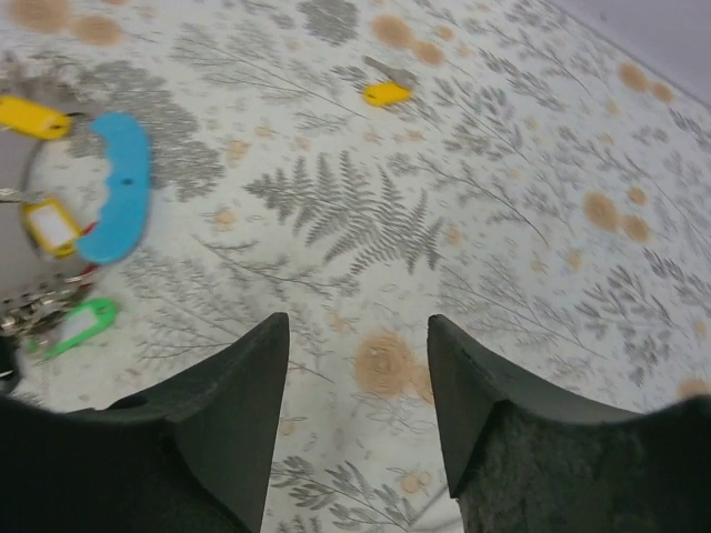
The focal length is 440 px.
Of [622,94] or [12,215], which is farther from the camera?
[622,94]

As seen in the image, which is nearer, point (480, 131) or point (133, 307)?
point (133, 307)

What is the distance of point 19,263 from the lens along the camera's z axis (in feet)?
0.841

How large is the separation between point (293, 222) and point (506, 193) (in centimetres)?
19.0

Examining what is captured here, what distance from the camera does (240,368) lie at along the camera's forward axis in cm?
9.6

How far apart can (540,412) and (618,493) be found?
22 mm

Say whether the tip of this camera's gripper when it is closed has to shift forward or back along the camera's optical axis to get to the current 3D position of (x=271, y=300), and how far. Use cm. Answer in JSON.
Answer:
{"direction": "forward", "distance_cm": 14.6}

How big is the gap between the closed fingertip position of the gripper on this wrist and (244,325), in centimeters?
15.6

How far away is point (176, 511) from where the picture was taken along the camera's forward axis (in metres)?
0.068

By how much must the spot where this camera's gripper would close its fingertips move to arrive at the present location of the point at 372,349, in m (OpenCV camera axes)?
(0.010, 0.035, 0.154)

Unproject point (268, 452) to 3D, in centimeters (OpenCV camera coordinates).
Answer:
(-2.6, 5.1, 12.1)

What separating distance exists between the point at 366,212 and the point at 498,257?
4.55 inches

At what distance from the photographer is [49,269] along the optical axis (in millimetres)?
256

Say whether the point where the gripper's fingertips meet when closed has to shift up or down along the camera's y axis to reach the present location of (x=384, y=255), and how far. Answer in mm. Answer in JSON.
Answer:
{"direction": "up", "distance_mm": 30}

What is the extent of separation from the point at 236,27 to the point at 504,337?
1.103 ft

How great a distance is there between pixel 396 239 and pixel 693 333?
0.287 metres

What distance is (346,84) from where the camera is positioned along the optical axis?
373mm

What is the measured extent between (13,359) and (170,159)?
0.158 meters

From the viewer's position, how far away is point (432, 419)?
0.298 meters

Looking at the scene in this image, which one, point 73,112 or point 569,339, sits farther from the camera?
point 569,339

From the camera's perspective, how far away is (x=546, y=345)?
34.1cm

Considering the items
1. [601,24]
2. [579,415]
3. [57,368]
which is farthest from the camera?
[601,24]

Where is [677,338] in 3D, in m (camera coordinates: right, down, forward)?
(0.280, 0.059, 0.379)

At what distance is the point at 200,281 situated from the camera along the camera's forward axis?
287 millimetres

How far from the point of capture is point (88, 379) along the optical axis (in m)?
0.252

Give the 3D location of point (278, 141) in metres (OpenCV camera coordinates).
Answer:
(-0.063, -0.101, 0.337)

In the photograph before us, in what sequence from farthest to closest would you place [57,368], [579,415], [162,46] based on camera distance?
[162,46] > [57,368] > [579,415]
